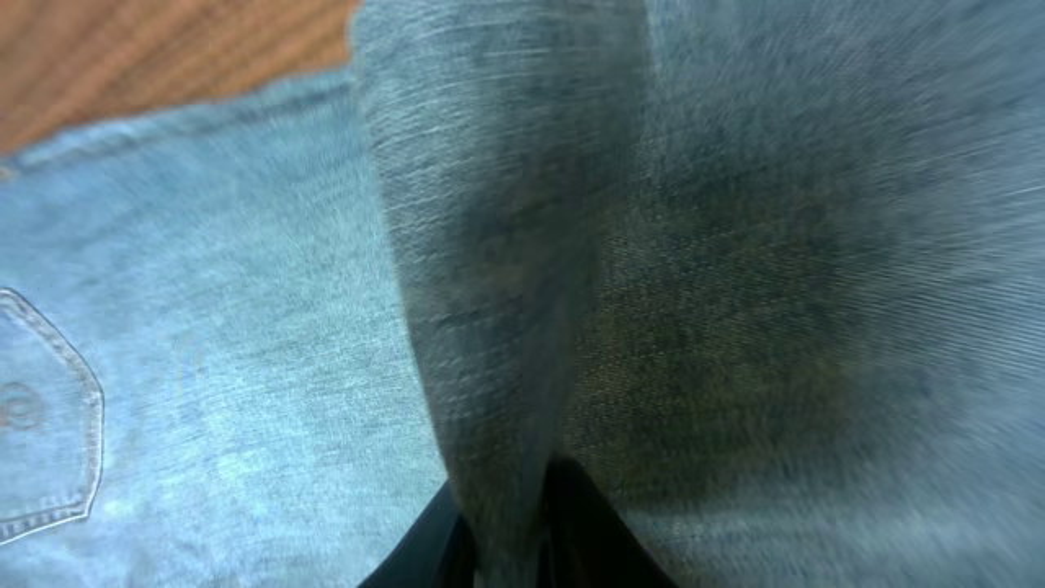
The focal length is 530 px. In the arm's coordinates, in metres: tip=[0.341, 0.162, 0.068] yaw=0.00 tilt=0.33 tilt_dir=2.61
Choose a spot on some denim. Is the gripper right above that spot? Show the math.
Denim: pixel (629, 236)
Going straight down, the gripper lands at: (587, 342)
Error right in the image ≈ 0.011 m
Error up in the image ≈ 0.033 m
Image right, in the arm's axes = (cos(yaw), sin(yaw)) = (cos(0.00), sin(0.00)) = (1.000, 0.000)
Image up, in the arm's axes = (-sin(yaw), cos(yaw)) = (0.000, 1.000)
Move = error right × image right + error up × image up = 0.011 × (1.000, 0.000) + 0.033 × (0.000, 1.000) = (0.011, 0.033) m
New position = tip + move = (0.341, 0.162) + (0.011, 0.033) = (0.352, 0.195) m
Distance to move = √(0.011² + 0.033²) = 0.035 m
Lined up (within 0.02 m)? 0.035 ≥ 0.02, so no
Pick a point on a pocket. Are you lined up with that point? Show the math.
Pocket: pixel (53, 409)
Going straight down, the gripper lands at: (587, 342)
Error right in the image ≈ -0.233 m
Error up in the image ≈ -0.053 m
Image right, in the arm's axes = (cos(yaw), sin(yaw)) = (cos(0.00), sin(0.00)) = (1.000, 0.000)
Image up, in the arm's axes = (-sin(yaw), cos(yaw)) = (0.000, 1.000)
Move = error right × image right + error up × image up = -0.233 × (1.000, 0.000) + (-0.053) × (0.000, 1.000) = (-0.233, -0.053) m
New position = tip + move = (0.341, 0.162) + (-0.233, -0.053) = (0.108, 0.109) m
Distance to move = √((-0.233)² + (-0.053)²) = 0.239 m
Lined up (within 0.02 m)? 0.239 ≥ 0.02, so no
